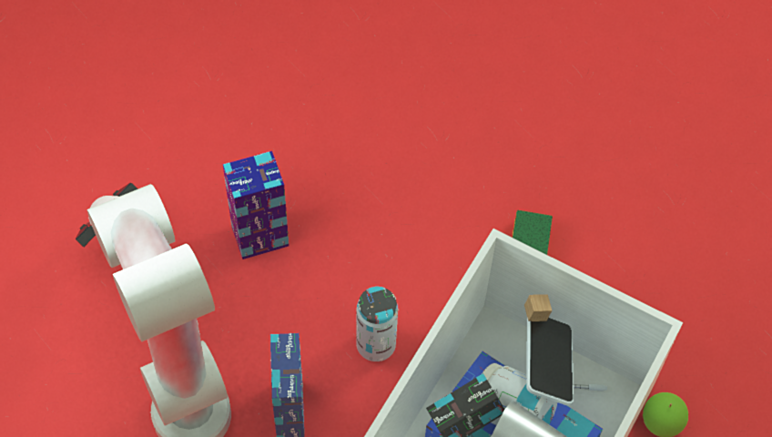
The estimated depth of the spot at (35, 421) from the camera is 212 cm.
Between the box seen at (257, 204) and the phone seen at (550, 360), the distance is 50 cm.
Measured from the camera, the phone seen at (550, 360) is 201 cm away.
